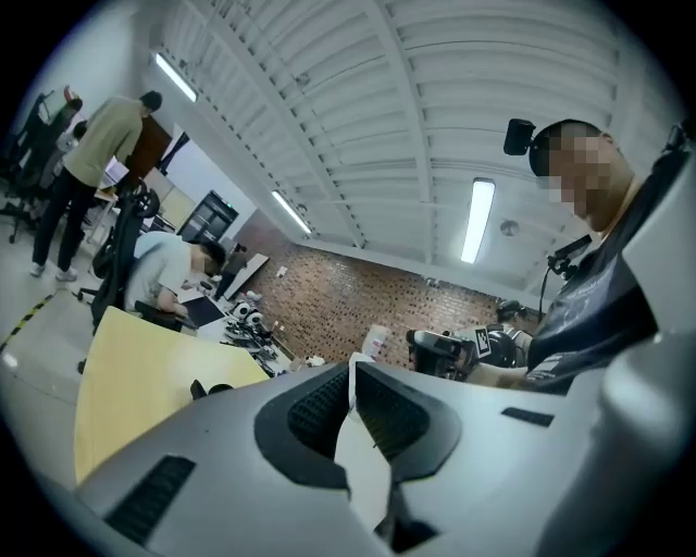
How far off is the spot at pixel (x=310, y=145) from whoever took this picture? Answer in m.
Around 1.899m
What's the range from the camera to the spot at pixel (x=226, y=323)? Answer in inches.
Around 99.7in
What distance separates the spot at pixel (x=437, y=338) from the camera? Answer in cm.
Around 26.8cm
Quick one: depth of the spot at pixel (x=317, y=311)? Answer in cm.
Around 325.4cm
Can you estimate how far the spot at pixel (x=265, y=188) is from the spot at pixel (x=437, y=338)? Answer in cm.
Around 426.8cm
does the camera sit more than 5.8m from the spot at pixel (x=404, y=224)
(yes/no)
No
